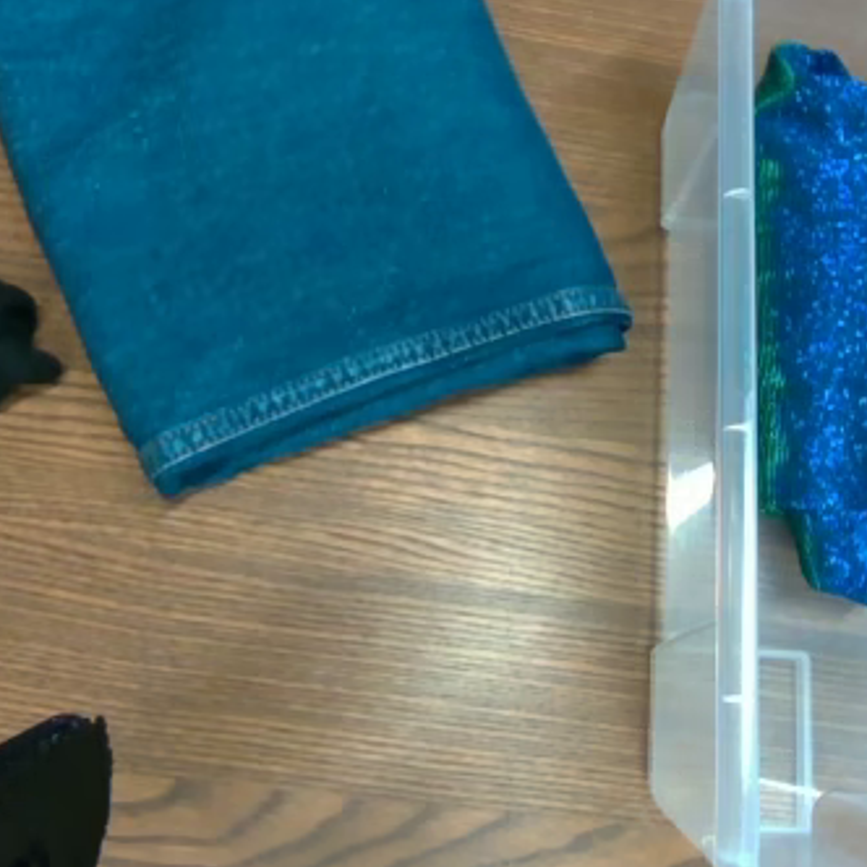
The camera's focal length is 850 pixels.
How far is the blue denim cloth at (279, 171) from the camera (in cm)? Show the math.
Real size ~ 20.8 cm
Edges: (49, 260), (515, 82)
Apparent size = sqrt((515 - 49)**2 + (260 - 82)**2) = 499 px
Depth = focal length * real size / apparent size = 850 * 20.8 / 499 = 35.4 cm
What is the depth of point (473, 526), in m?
0.377
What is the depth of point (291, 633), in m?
0.356
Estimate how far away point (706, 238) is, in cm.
34.7
